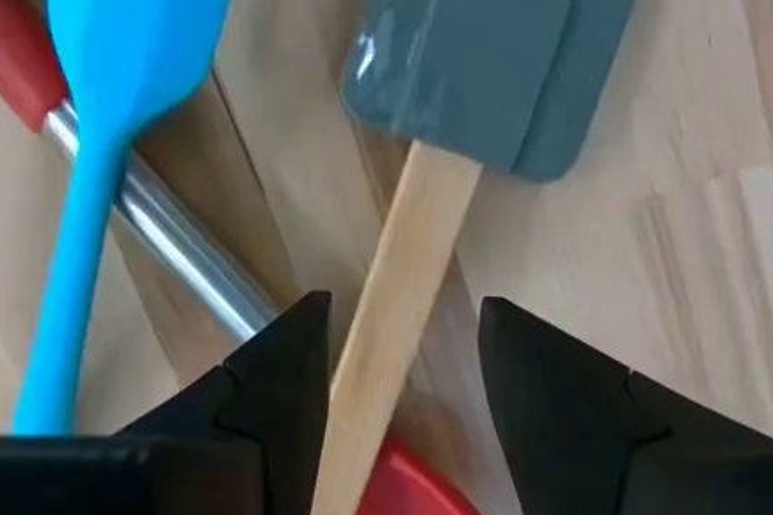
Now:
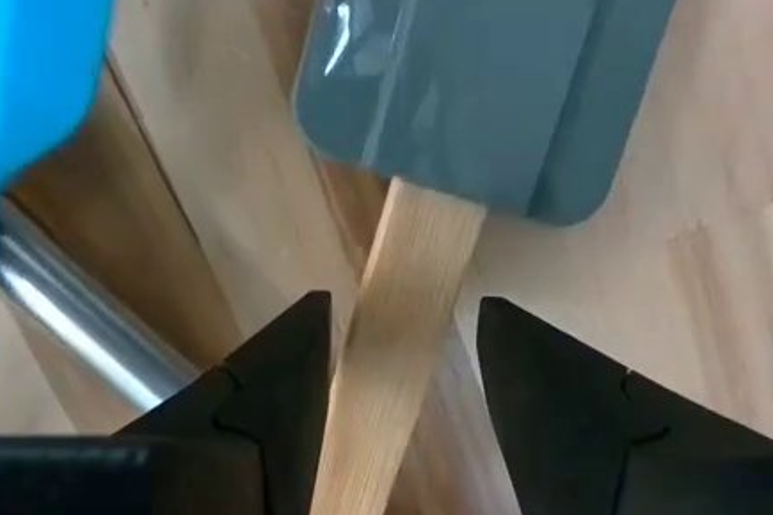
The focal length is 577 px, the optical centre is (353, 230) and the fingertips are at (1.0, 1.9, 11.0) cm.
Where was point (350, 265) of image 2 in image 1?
[377, 211]
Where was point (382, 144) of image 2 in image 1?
[406, 114]
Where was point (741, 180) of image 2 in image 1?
[686, 157]
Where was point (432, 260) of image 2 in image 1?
[439, 208]
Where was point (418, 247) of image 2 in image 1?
[429, 198]
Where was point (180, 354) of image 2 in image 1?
[249, 281]
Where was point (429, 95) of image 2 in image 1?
[440, 82]
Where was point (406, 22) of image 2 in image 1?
[423, 33]
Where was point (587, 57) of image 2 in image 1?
[560, 55]
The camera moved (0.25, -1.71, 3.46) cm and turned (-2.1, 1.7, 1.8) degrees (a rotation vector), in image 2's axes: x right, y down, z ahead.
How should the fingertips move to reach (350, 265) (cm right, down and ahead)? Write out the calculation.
In image 1: (377, 211)
Lens distortion: small
With the camera's turn undone = (377, 211) rotated by (2.1, -1.7, -1.8) degrees = (359, 189)
Parallax in y = 189 − 265 = -76 px
Pixels from centre = 189 − 230 = -41 px
Depth = (focal length × move down − pixels from centre × move ahead) ÷ parallax = (577 × (-1.71) − (-41) × 3.46) ÷ (-76) = (-986.67 − (-141.86)) ÷ (-76) = -844.81 ÷ (-76) = 11.1 cm
Right of the camera = (x − centre x) × depth ÷ focal length = (350 − 353) × 11.1 ÷ 577 = -0.1 cm
Down from the camera = (y − centre y) × depth ÷ focal length = (265 − 230) × 11.1 ÷ 577 = 0.7 cm
Offset = (right, down, depth) − fingertips = (-0.1, 0.7, 11.1) − (1.0, 1.9, 11.0) = (-1.1, -1.2, 0.1) cm
Would closing now pinch that exact spot? maybe
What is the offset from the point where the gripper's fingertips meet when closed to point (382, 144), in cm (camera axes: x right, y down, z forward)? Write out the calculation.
In image 1: (406, 114)
Lens distortion: small
With the camera's turn undone = (406, 114) rotated by (2.1, -1.7, -1.8) degrees = (385, 91)
Parallax in y = 91 − 144 = -53 px
Pixels from centre = 91 − 230 = -139 px
Depth = (focal length × move down − pixels from centre × move ahead) ÷ parallax = (577 × (-1.71) − (-139) × 3.46) ÷ (-53) = (-986.67 − (-480.94)) ÷ (-53) = -505.73 ÷ (-53) = 9.5 cm
Right of the camera = (x − centre x) × depth ÷ focal length = (382 − 353) × 9.5 ÷ 577 = 0.5 cm
Down from the camera = (y − centre y) × depth ÷ focal length = (144 − 230) × 9.5 ÷ 577 = -1.4 cm
Offset = (right, down, depth) − fingertips = (0.5, -1.4, 9.5) − (1.0, 1.9, 11.0) = (-0.5, -3.3, -1.5) cm
Would closing now pinch that exact spot? no
